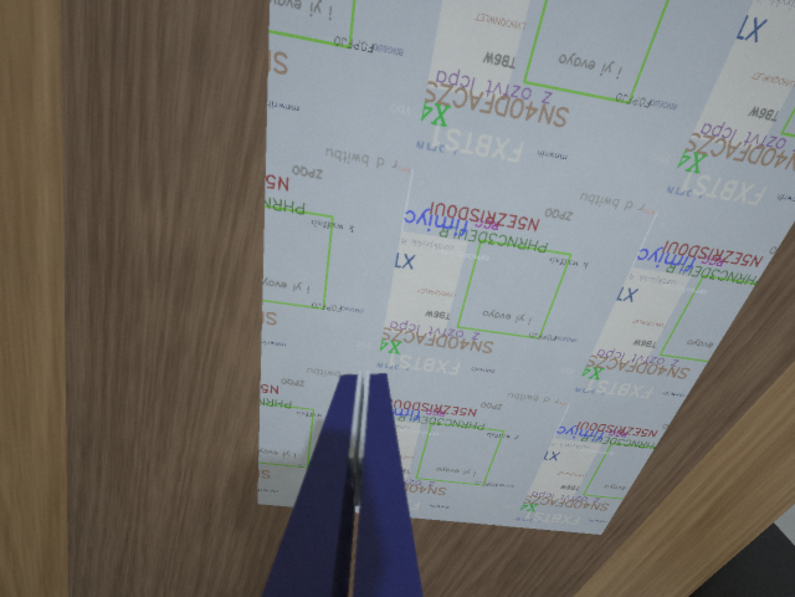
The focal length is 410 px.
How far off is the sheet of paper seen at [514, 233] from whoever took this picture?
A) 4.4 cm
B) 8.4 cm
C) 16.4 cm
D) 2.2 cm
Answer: C)
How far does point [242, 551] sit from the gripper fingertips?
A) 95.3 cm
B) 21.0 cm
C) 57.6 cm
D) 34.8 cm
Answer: B)
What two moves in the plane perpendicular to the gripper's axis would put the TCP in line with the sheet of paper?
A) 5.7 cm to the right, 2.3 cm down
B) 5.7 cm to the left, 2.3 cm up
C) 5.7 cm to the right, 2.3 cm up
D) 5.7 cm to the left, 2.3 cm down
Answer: C)
